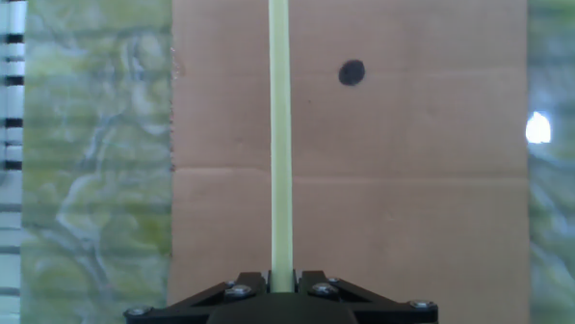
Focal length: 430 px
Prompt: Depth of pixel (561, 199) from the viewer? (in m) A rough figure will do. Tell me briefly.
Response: From the viewpoint of this photo, pixel (561, 199) is 0.33 m away.

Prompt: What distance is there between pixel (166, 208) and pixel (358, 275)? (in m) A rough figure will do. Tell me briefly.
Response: In the real scene, pixel (166, 208) and pixel (358, 275) are separated by 0.16 m, point to point.

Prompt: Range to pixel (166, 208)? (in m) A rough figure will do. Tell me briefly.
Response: The camera sees pixel (166, 208) at a depth of 0.35 m.

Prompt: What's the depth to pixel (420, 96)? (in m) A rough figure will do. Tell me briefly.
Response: Pixel (420, 96) lies at roughly 0.33 m from the camera.

